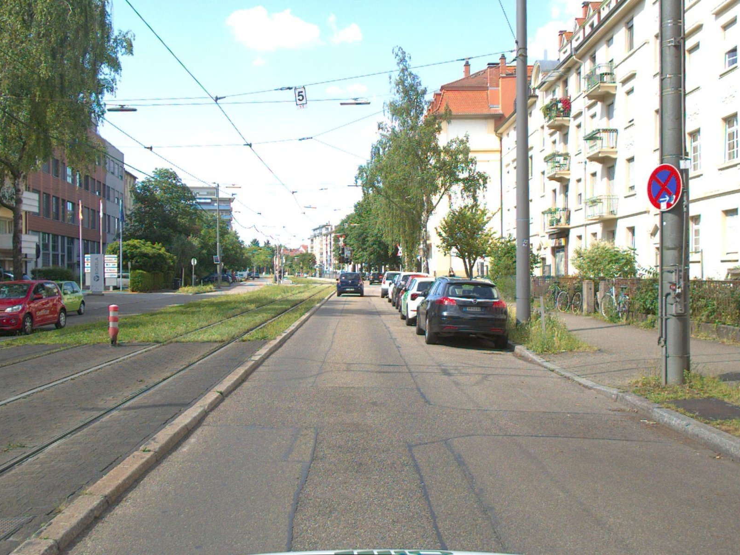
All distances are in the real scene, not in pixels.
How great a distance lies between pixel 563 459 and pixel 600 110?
3779 centimetres

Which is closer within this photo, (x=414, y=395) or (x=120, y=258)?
(x=414, y=395)

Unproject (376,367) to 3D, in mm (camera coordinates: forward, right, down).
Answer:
(12101, 104, 1390)

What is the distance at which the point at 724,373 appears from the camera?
10816mm

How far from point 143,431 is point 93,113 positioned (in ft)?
91.2

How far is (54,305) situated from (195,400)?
15466 mm

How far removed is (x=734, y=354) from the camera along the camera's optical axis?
12.9m

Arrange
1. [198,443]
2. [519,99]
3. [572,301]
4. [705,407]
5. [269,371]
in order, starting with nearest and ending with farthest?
[198,443]
[705,407]
[269,371]
[519,99]
[572,301]

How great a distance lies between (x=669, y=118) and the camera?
32437mm

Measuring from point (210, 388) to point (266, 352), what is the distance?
3.92m

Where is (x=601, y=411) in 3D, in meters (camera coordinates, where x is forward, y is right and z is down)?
(8.93, 2.74, 1.51)

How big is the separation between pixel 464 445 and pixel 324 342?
9420mm

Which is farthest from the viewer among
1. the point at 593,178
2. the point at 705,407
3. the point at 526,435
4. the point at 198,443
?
the point at 593,178

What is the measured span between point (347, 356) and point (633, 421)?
19.6ft

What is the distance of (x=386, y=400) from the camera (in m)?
9.22

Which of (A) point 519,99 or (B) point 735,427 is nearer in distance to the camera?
(B) point 735,427

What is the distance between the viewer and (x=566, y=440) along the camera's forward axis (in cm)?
726

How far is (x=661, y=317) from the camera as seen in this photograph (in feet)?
60.6

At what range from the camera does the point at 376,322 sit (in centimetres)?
2241

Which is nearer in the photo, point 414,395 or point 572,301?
point 414,395

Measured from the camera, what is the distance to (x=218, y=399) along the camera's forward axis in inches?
344

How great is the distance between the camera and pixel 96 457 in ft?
20.1

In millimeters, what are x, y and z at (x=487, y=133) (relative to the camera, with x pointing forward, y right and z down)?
(68877, 10795, -12642)
